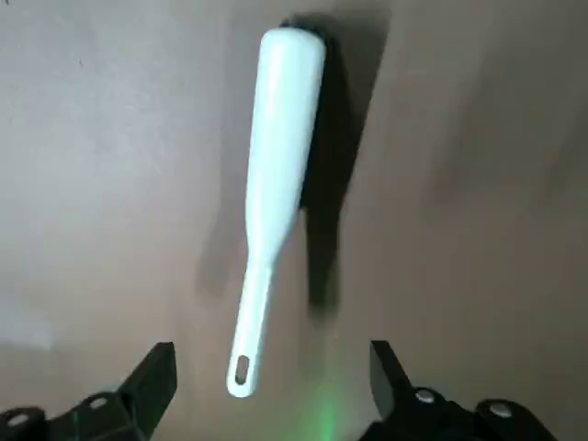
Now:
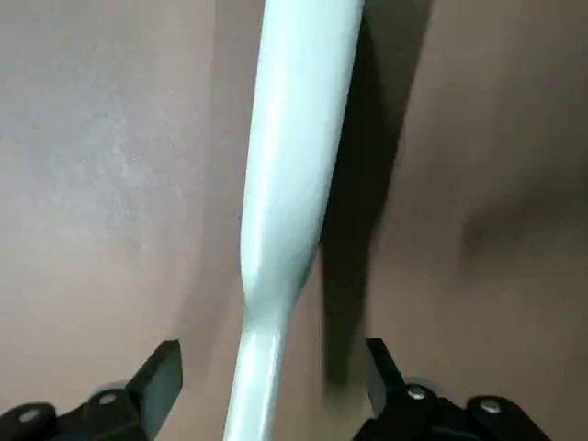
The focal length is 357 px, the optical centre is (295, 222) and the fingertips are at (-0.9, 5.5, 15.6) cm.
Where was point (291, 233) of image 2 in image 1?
[276, 219]
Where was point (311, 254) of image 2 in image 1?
[292, 225]
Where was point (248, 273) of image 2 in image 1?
[250, 234]
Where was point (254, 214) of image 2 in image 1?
[253, 201]
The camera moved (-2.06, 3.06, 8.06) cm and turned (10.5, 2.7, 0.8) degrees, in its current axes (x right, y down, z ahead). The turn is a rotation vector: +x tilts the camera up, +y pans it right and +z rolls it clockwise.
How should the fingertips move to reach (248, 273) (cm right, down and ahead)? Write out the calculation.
Match in image 1: (250, 234)
Lens distortion: small
With the camera's turn undone = (250, 234) rotated by (-10.5, -2.7, -0.8) degrees = (232, 302)
Shift in y = 302 - 273 = 29 px
Pixels from centre = 302 - 222 = 80 px
Depth = (focal length * move down - pixels from centre * move ahead) / shift = (357 * 3.06 - 80 * 8.06) / 29 = (1092.42 - 644.8) / 29 = 447.62 / 29 = 15.4 cm
Right of the camera = (x - centre x) * depth / focal length = (248 - 295) * 15.4 / 357 = -2.0 cm
Down from the camera = (y - centre y) * depth / focal length = (273 - 222) * 15.4 / 357 = 2.2 cm
From the fingertips = (right, down, depth) - fingertips = (-2.0, 2.2, 15.4) - (-0.9, 5.5, 15.6) = (-1.1, -3.3, -0.2) cm
Between the fingers? no
